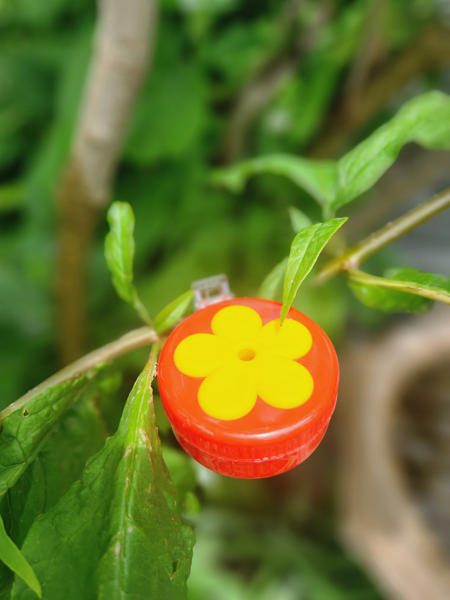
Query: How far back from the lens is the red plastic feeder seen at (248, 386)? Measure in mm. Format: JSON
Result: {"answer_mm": 180}
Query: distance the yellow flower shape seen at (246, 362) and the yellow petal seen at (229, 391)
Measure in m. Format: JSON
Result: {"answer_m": 0.012}
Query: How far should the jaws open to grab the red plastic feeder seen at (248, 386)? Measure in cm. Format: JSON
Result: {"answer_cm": 5.8}
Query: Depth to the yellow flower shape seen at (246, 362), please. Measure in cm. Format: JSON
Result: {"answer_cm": 18.5}
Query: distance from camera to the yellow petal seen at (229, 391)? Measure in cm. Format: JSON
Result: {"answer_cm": 17.9}
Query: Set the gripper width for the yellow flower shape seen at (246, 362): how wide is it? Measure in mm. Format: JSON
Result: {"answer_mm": 43}
